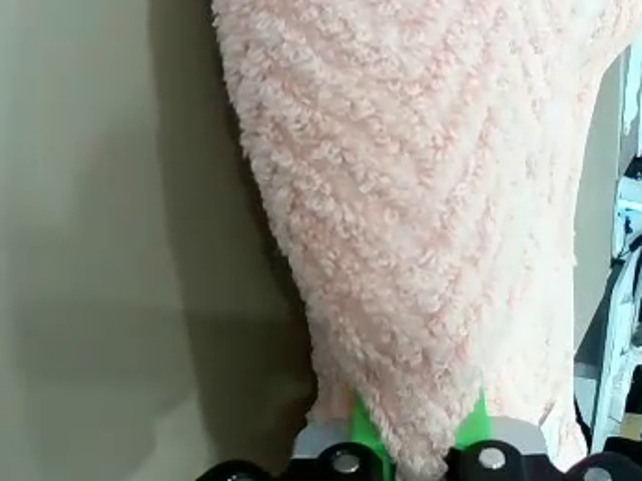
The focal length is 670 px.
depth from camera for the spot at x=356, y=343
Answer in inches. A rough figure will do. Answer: approx. 5 in
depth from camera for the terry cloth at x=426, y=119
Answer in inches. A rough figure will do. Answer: approx. 4 in
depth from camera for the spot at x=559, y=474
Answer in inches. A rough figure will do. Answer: approx. 4 in
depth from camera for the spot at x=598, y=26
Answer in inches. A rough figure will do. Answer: approx. 5 in
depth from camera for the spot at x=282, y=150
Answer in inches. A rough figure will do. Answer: approx. 4 in
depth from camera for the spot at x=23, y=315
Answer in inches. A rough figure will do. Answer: approx. 4 in
